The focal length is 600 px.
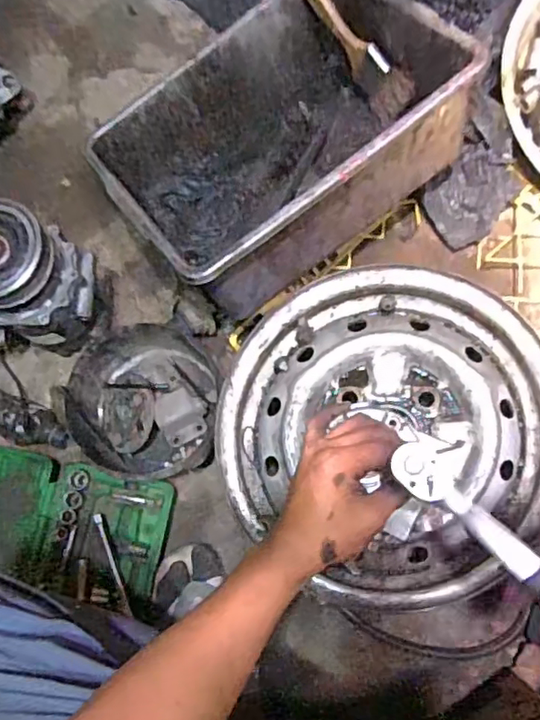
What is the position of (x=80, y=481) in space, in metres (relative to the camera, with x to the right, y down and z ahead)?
(-0.243, 0.159, 0.752)

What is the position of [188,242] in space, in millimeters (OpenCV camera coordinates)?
(-106, -144, 820)

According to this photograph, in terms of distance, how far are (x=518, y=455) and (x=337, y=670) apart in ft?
1.074

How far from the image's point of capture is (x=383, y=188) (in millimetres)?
706

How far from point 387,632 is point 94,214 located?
68.7 cm

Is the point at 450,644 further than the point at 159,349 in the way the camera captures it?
No

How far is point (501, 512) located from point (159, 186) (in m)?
0.595

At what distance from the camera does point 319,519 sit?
41.1cm

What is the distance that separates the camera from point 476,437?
0.604m

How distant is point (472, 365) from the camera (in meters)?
0.631

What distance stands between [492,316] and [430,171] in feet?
0.665

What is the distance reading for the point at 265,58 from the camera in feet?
2.758

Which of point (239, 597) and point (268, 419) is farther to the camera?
point (268, 419)

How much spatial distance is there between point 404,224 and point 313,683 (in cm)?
60.0

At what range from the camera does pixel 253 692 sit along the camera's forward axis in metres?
0.646

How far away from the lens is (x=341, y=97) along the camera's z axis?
33.71 inches

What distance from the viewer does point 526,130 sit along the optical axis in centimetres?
79.2

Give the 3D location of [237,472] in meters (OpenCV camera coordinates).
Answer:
(-0.034, 0.123, 0.630)

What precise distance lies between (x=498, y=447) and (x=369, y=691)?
0.326 m

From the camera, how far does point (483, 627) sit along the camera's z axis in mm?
667

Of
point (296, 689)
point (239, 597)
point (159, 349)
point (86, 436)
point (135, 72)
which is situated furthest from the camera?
point (135, 72)

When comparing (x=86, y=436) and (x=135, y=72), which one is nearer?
(x=86, y=436)

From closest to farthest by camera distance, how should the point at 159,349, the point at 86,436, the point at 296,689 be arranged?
the point at 296,689, the point at 86,436, the point at 159,349
